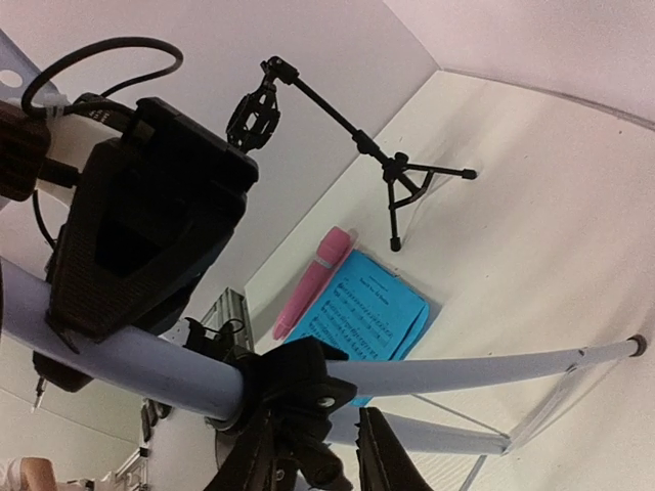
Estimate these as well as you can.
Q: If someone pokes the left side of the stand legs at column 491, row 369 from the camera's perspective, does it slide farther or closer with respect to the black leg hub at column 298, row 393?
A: farther
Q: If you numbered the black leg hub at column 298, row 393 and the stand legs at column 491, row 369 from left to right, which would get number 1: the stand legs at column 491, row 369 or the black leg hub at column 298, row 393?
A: the black leg hub
